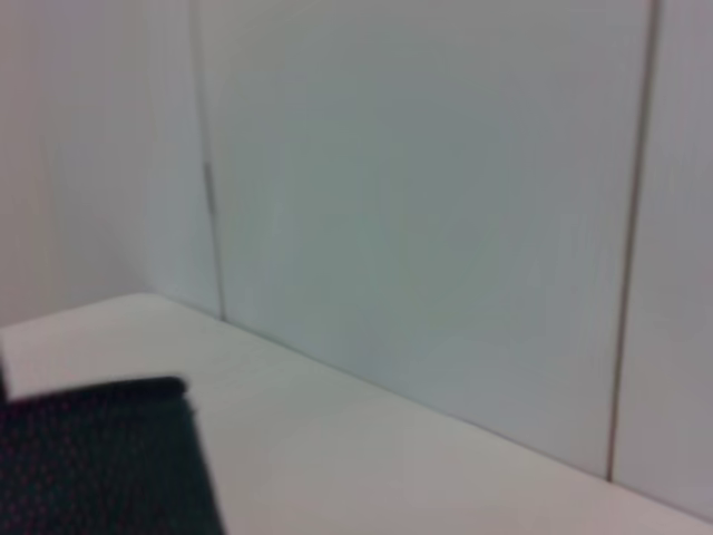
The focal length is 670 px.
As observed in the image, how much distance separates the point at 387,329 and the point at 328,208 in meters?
0.10

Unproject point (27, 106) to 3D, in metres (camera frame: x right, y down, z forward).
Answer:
(-0.417, -0.203, 0.843)

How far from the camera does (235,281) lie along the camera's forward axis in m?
0.60

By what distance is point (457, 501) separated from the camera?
0.38 m

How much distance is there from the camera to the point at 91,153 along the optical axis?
2.427ft

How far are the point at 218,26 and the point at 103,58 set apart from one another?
0.676 ft

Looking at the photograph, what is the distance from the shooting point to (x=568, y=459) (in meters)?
0.40

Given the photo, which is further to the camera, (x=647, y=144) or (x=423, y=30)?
(x=423, y=30)

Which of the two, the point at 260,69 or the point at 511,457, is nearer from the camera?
the point at 511,457

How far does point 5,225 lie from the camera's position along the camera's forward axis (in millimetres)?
1001

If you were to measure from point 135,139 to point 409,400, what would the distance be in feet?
1.25

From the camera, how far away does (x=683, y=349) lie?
0.34 metres

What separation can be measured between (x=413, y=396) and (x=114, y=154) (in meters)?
0.42

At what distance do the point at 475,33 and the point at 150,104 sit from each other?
1.180 feet

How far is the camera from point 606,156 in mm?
338

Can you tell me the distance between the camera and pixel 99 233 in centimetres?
77.4

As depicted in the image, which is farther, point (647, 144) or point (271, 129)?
point (271, 129)

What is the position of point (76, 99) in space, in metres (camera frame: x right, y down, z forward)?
(-0.311, -0.184, 0.735)

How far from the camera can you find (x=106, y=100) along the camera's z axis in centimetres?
68.5

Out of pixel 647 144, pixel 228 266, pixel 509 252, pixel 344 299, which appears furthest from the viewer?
pixel 228 266

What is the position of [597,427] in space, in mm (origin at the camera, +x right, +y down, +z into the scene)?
(131, 88, 382)

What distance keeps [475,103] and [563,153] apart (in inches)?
2.37

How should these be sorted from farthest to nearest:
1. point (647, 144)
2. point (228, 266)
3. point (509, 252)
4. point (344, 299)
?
1. point (228, 266)
2. point (344, 299)
3. point (509, 252)
4. point (647, 144)
